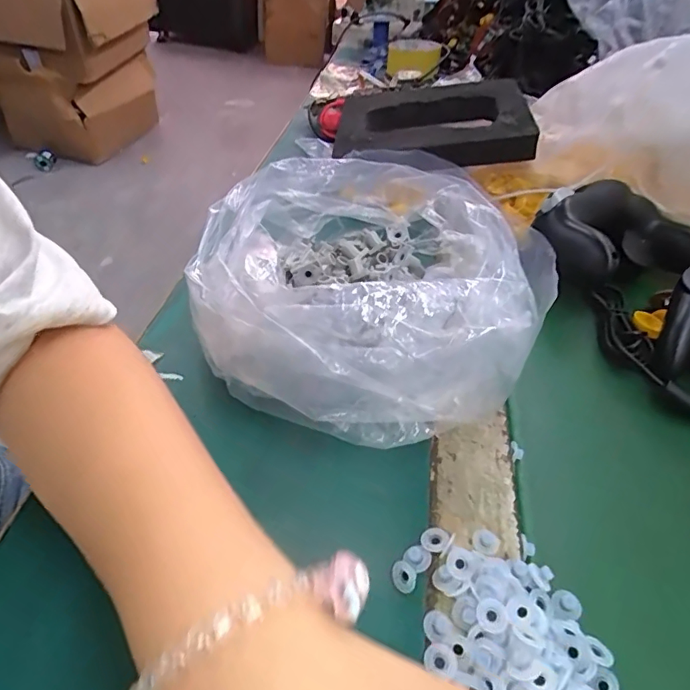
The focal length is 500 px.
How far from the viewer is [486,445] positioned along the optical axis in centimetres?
29.6

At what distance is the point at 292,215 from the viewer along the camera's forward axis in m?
0.374

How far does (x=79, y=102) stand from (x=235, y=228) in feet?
7.180

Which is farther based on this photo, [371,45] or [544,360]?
[371,45]

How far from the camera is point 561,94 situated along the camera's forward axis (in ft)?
1.566

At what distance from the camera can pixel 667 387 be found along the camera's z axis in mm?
339

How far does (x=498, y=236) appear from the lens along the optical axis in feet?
1.014

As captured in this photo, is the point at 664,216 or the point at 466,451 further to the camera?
the point at 664,216

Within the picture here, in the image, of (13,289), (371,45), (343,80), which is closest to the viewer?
(13,289)

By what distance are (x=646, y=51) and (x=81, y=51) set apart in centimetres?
208.0

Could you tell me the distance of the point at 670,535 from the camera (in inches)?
11.94

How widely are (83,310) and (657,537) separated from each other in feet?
1.128

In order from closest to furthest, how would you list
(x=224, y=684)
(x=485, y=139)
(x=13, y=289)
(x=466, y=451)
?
(x=224, y=684) < (x=13, y=289) < (x=466, y=451) < (x=485, y=139)

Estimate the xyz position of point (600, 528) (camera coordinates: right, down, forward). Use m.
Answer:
(0.165, 0.118, 0.325)

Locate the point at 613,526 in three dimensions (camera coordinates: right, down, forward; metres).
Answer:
(0.171, 0.116, 0.322)

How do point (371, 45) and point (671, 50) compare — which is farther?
point (371, 45)

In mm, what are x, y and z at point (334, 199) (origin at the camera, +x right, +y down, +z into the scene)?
(-8, -111, 388)

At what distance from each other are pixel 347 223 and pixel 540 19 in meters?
0.514

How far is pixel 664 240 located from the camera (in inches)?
18.12

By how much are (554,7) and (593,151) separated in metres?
0.447

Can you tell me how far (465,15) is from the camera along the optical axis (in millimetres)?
958

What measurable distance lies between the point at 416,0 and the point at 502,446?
1.038 metres

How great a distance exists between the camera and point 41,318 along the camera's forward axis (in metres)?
0.207
